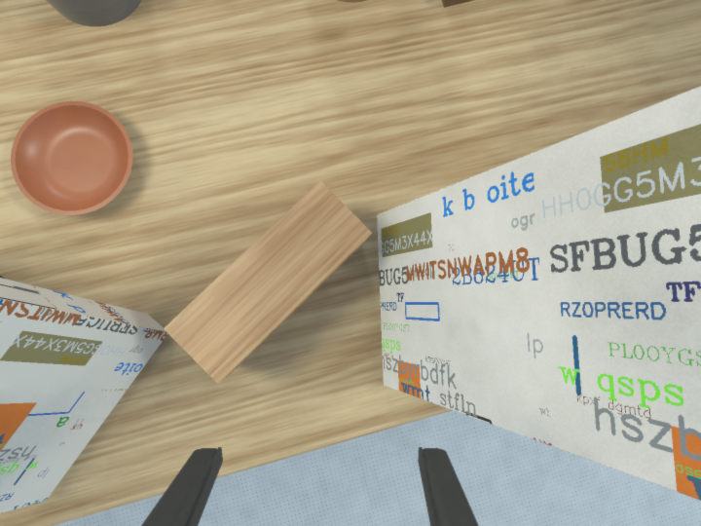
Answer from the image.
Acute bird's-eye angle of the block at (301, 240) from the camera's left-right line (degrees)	45 deg
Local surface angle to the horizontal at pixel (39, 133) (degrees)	43 deg
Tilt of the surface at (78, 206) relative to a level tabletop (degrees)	45 deg
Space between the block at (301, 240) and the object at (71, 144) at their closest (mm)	96 mm
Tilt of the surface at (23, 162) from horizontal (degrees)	50 deg
